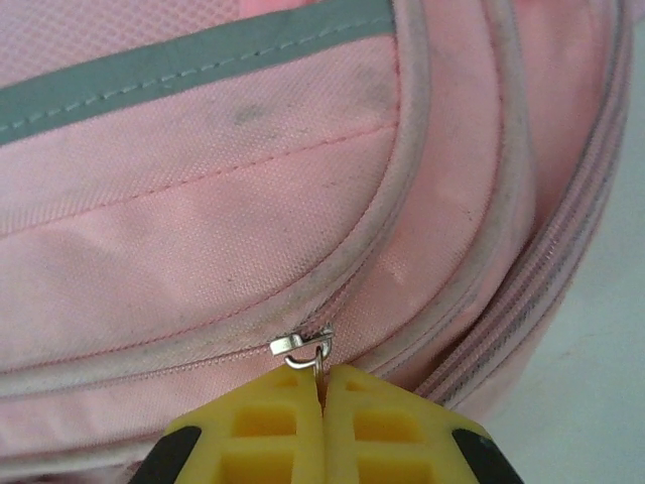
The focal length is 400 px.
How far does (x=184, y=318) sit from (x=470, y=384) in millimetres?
77

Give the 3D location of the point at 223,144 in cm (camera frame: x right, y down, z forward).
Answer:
(-2.1, -2.1, 8.7)

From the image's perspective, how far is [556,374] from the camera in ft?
0.528

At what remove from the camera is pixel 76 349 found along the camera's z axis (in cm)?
9.1

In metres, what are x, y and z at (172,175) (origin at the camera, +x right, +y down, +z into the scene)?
(-0.033, -0.015, 0.087)

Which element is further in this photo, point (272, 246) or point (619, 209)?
point (619, 209)

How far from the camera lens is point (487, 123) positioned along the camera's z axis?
0.100 meters

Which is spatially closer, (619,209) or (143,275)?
(143,275)

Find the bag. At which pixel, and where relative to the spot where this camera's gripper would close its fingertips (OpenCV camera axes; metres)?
[202, 202], offset (-0.027, -0.042, -0.007)

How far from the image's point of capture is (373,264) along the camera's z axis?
0.308 feet

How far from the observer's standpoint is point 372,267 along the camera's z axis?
0.094 metres

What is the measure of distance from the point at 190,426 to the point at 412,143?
0.070 meters

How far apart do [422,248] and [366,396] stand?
39 mm

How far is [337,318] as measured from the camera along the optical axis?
9.3 centimetres

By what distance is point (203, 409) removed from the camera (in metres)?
0.069

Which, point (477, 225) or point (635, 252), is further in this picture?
point (635, 252)

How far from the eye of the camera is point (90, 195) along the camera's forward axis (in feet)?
0.286

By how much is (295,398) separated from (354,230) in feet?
0.120
